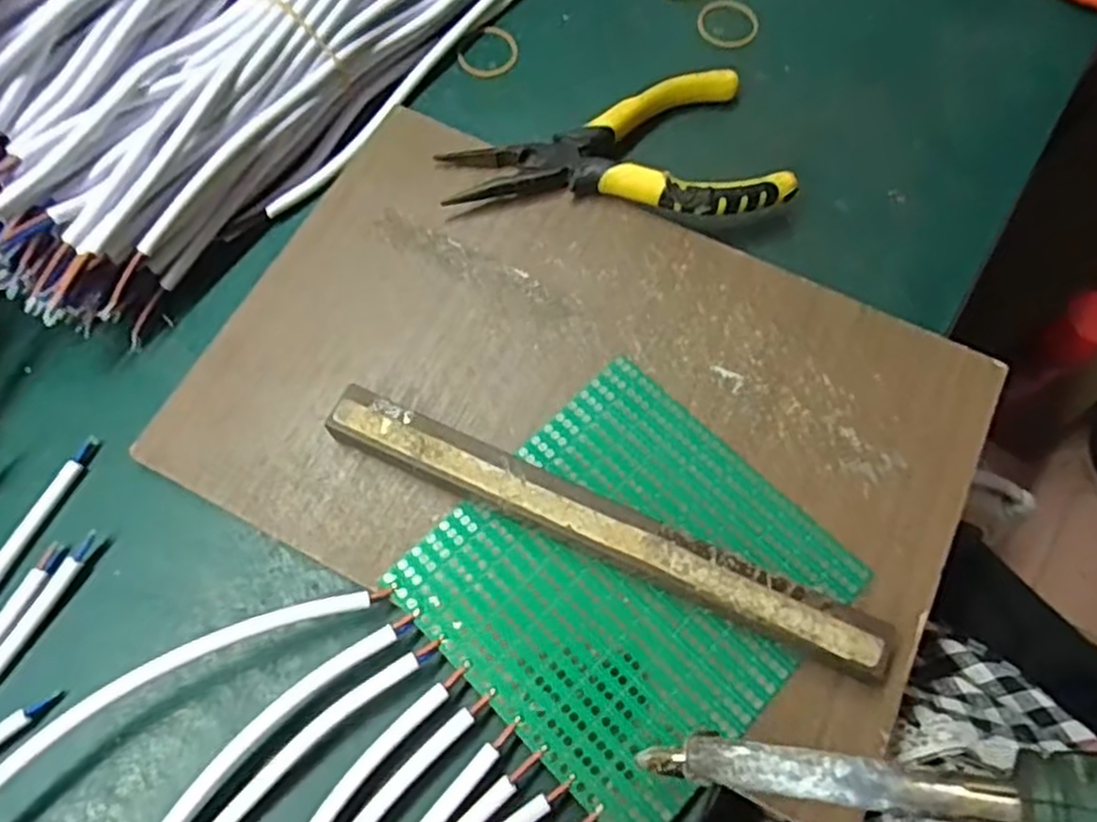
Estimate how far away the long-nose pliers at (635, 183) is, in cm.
34.1
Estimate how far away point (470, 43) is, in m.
0.38
